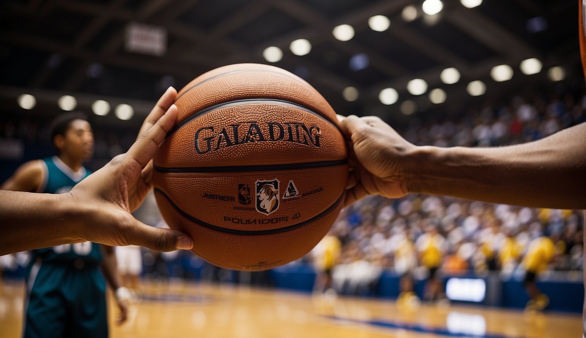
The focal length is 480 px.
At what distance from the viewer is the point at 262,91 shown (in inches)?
58.4

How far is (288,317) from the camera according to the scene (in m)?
6.46

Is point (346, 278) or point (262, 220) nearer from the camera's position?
point (262, 220)

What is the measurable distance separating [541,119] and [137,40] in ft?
32.1

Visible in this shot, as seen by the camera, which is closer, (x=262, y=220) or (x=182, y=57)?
(x=262, y=220)

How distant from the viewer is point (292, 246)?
1474 millimetres

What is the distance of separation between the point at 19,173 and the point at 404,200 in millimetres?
12257

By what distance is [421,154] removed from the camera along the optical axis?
142 centimetres

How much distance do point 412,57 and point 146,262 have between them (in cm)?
1067

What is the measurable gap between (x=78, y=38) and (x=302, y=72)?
252 inches

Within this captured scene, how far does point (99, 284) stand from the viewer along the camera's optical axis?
2.48 m

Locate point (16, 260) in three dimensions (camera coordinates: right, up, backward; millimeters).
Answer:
(-8580, -2828, -14820)

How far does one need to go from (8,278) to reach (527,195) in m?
17.2

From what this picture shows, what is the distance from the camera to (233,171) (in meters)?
1.37

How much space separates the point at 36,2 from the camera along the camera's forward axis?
9.89 meters

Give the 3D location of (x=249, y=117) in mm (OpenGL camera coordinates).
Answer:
(-127, 151, -1398)

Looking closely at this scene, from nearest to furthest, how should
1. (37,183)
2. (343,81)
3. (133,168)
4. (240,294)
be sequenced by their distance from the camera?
(133,168), (37,183), (240,294), (343,81)

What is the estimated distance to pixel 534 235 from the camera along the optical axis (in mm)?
8695

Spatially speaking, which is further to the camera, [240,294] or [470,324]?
[240,294]

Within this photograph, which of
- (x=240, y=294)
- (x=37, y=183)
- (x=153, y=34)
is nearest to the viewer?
(x=37, y=183)

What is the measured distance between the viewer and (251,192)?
136 cm

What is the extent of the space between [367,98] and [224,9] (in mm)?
6798

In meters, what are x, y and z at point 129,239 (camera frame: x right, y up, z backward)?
(-0.41, -0.18, -1.20)
